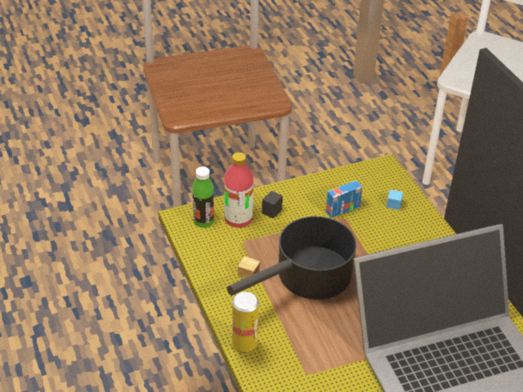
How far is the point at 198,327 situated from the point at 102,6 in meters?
2.070

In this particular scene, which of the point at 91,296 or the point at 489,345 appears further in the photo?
the point at 91,296

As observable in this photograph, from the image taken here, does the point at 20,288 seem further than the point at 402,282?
Yes

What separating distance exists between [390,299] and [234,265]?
0.389m

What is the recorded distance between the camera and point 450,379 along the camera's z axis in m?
1.864

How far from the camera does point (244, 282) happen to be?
1.904 m

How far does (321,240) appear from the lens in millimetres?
2136

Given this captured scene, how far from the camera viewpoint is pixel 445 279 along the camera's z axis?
75.91 inches

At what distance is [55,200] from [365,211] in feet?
5.026

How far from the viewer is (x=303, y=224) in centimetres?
209.9

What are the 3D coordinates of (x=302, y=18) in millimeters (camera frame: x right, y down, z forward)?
(196, -845, 4405)

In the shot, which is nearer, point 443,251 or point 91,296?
point 443,251

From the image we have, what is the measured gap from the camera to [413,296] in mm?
1913

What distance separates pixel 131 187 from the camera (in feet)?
11.372

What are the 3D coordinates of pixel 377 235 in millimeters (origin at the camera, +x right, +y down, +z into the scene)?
(275, 94, 2189)

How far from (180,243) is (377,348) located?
20.89 inches

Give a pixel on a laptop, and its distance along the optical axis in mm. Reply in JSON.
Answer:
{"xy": [440, 315], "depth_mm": 1942}

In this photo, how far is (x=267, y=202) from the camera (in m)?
2.201
